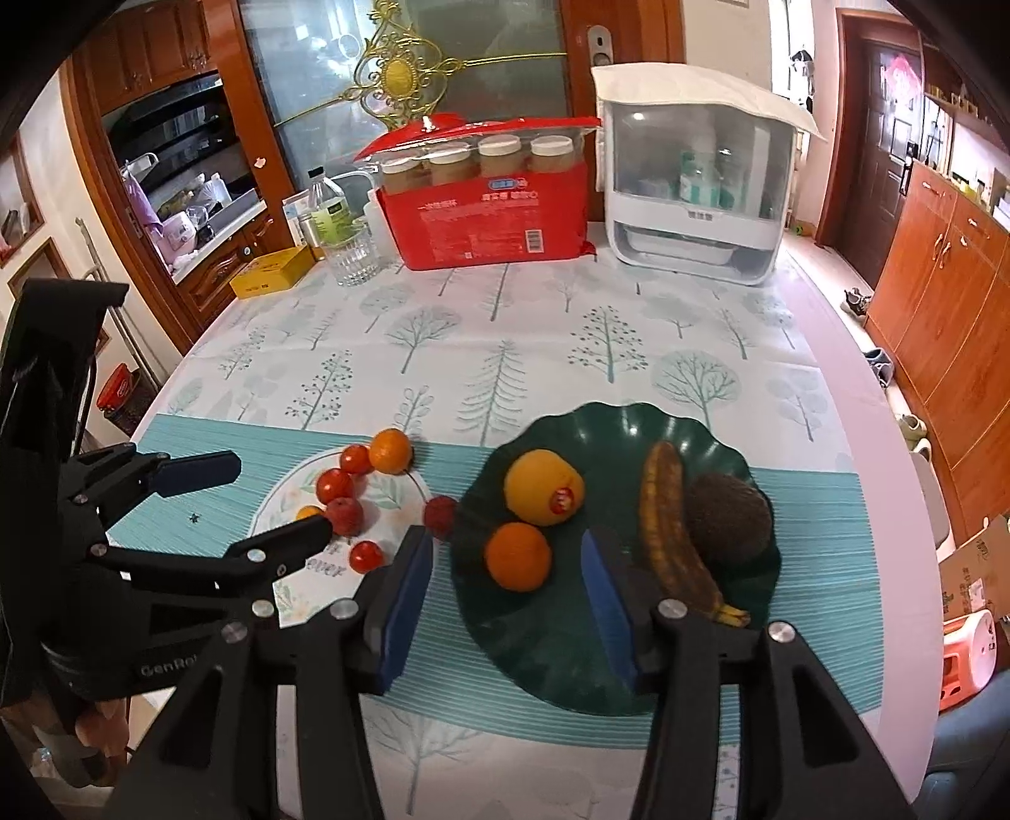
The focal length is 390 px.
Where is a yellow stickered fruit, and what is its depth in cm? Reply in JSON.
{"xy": [545, 491], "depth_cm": 25.6}
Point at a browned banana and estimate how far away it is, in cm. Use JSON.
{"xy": [675, 559], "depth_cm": 22.2}
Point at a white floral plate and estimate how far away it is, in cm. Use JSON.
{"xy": [391, 499], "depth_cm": 32.5}
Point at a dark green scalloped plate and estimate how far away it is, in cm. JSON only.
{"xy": [541, 636], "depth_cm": 23.2}
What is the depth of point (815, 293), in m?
0.44
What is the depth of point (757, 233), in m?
0.38
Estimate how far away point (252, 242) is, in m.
1.37
